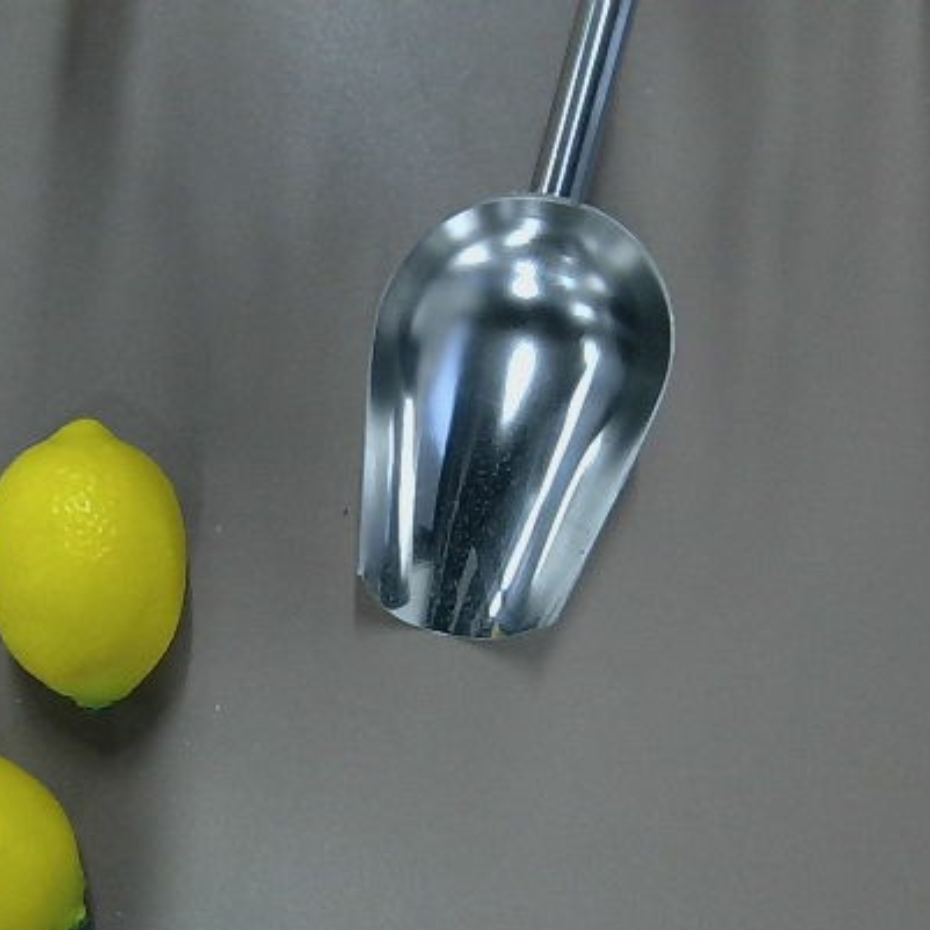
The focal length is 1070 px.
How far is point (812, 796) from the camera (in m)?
0.380
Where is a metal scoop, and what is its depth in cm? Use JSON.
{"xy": [525, 318], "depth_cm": 35.3}
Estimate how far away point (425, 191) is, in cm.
39.3
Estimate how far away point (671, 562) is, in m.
0.384
